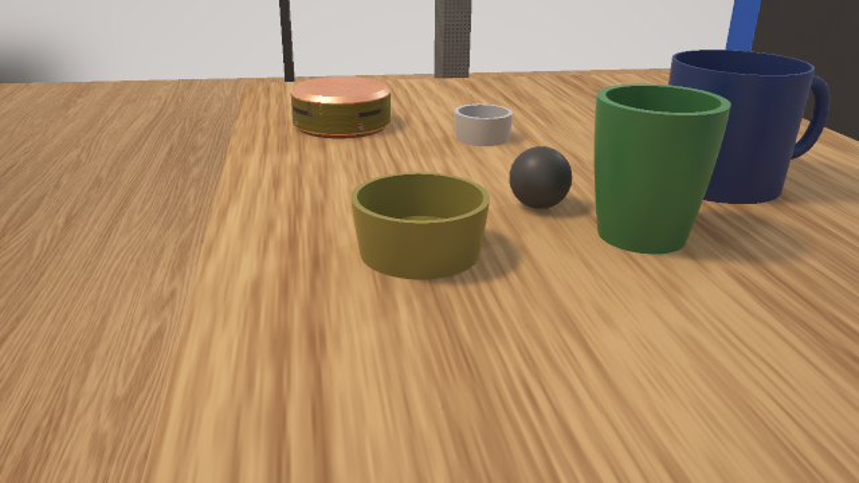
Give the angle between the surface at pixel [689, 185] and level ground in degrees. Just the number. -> 83
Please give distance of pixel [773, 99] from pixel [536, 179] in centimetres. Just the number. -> 15.6
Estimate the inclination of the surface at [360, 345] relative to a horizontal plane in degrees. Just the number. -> 0
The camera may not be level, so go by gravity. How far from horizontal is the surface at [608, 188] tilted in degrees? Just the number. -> 82
